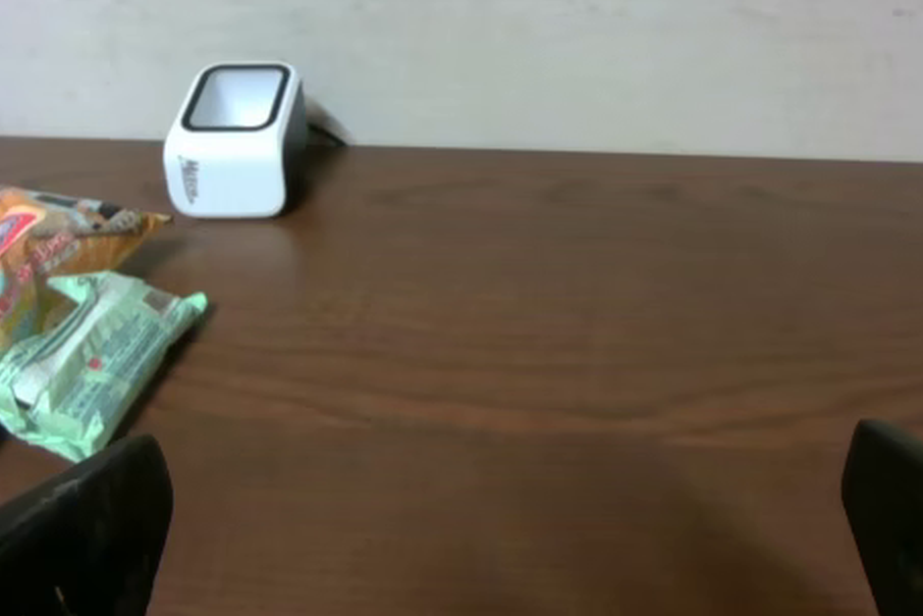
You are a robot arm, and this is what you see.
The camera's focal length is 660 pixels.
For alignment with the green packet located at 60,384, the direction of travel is left.
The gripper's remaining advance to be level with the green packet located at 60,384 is 6.8 inches.
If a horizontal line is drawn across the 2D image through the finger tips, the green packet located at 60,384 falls above it.
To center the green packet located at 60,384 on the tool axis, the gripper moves 7.9 inches left and 4.3 inches down.
